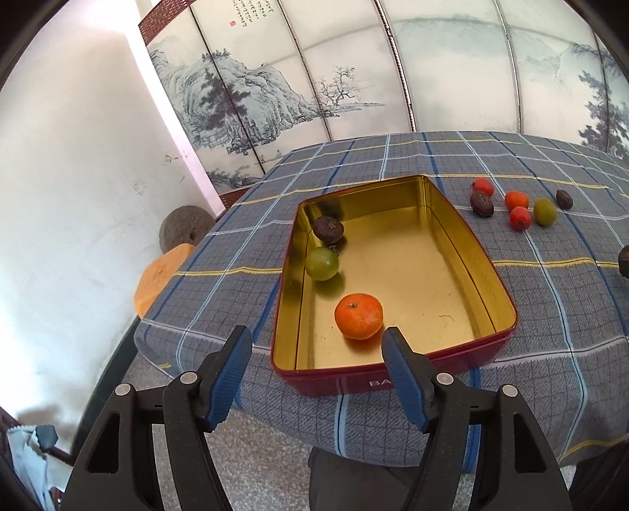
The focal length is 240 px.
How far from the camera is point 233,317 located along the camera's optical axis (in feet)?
0.89

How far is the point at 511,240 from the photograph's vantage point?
215mm

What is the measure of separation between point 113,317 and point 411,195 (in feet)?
5.34

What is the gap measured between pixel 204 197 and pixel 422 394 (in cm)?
195.4

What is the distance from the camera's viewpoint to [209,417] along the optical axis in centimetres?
5.9

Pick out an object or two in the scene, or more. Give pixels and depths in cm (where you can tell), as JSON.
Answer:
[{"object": "green fruit", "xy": [321, 264], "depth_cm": 24.6}, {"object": "tablecloth", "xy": [550, 298]}, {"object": "painted folding screen", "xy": [353, 78], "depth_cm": 82.2}, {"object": "orange stool", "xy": [157, 283], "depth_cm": 74.0}, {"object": "orange mandarin", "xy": [358, 316], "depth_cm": 18.4}, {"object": "dark wrinkled fruit", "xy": [328, 229], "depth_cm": 29.5}]

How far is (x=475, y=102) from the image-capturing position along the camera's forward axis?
24.99 inches

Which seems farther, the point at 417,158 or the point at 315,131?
the point at 315,131

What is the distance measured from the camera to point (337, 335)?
8.36 inches

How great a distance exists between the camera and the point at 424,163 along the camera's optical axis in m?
0.41

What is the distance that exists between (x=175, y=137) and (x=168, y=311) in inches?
65.18

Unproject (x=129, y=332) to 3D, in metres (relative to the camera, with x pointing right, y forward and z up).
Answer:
(-1.191, 1.174, -0.428)

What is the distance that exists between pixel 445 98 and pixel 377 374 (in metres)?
1.02

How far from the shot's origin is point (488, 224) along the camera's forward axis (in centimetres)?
24.6

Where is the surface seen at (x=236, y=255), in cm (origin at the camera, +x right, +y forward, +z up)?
(-12.4, 37.0, 1.7)

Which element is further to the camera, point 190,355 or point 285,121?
point 285,121

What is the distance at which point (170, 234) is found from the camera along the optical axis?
4.499 ft

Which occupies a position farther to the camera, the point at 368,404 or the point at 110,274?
the point at 110,274
